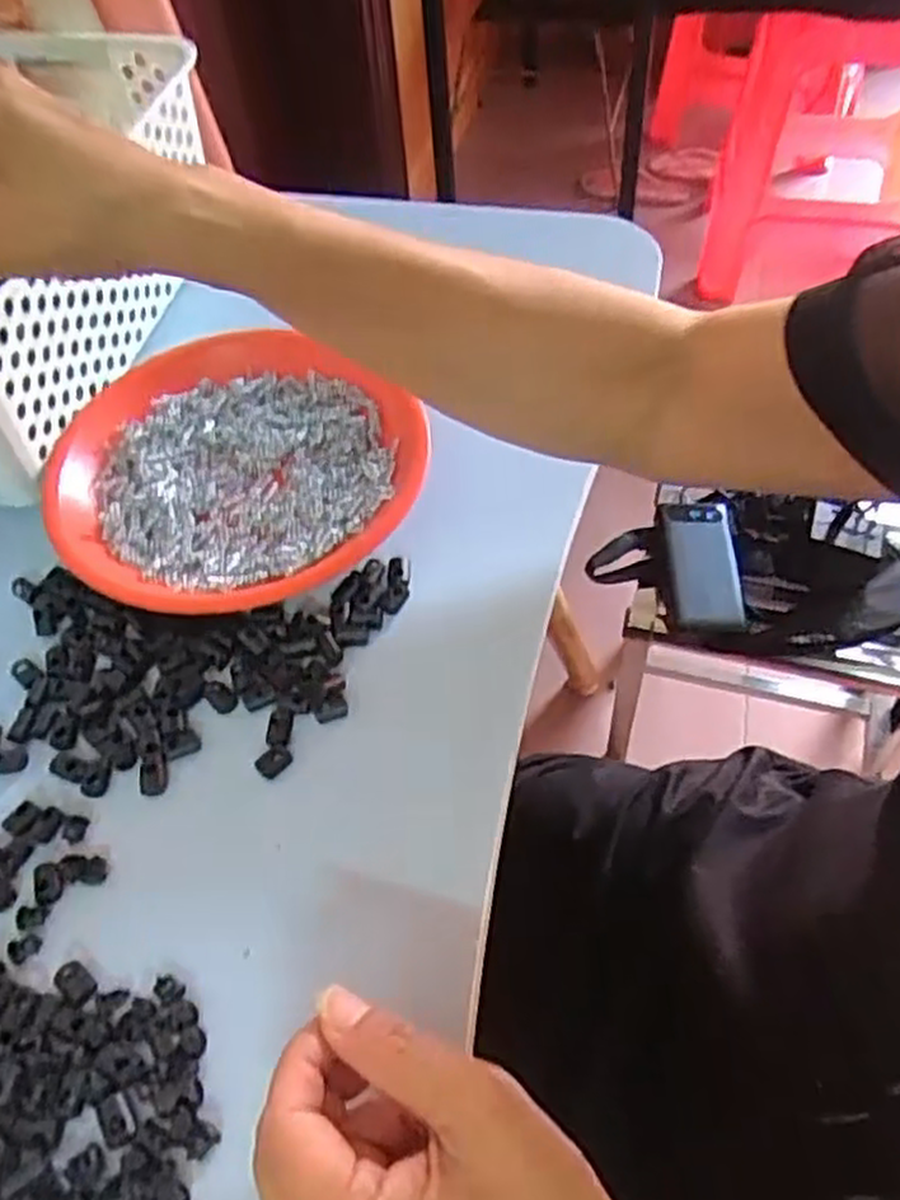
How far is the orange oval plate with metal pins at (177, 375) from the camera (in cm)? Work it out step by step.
Edges: (43, 469), (428, 469)
Actual size ≈ 20.7 cm
Size in pixels = 428 − 43 = 385 px
Focal length ≈ 890 px
Distance = focal length × actual size / size in pixels = 890 × 20.7 / 385 = 47.9 cm
